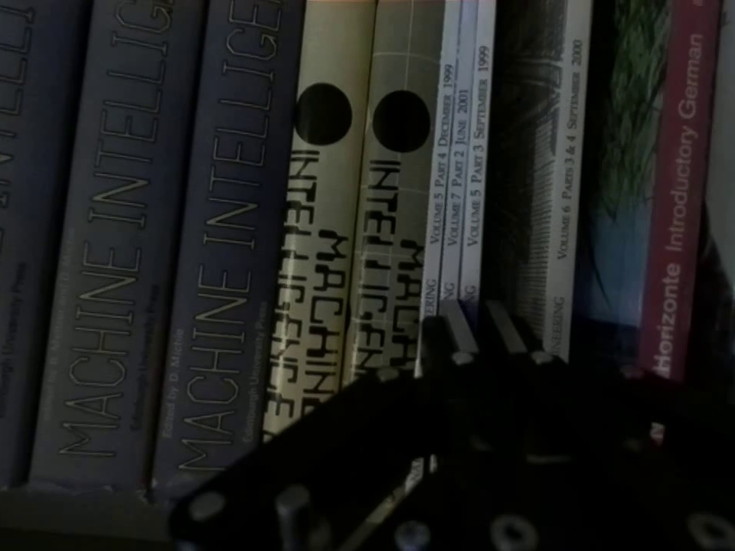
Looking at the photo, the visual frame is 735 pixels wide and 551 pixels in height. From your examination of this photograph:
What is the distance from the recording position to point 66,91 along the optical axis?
0.612 feet

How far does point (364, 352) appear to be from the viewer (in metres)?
0.202

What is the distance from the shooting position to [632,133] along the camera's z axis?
168 mm

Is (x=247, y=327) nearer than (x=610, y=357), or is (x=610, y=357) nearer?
(x=610, y=357)

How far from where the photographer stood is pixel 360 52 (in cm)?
20.2

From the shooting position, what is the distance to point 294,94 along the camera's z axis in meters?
0.201

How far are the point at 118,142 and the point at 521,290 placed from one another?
15.3cm

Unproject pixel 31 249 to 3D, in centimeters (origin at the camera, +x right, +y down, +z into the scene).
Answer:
(-11.8, -0.9, 18.5)

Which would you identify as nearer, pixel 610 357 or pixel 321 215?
pixel 610 357

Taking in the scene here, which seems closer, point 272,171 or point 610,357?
point 610,357

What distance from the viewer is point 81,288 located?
190 mm

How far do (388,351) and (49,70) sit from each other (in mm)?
157

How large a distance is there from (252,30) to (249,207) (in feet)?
0.216

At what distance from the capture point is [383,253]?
202 mm

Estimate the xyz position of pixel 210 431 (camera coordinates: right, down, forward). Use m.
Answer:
(-0.059, 0.059, 0.198)

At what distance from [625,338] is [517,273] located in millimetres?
39

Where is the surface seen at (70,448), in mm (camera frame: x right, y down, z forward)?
(-107, 62, 190)

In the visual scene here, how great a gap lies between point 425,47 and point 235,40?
7.2cm

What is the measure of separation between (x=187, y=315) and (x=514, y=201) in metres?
0.126

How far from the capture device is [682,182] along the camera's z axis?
0.523 feet

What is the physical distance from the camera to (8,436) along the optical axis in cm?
18.5
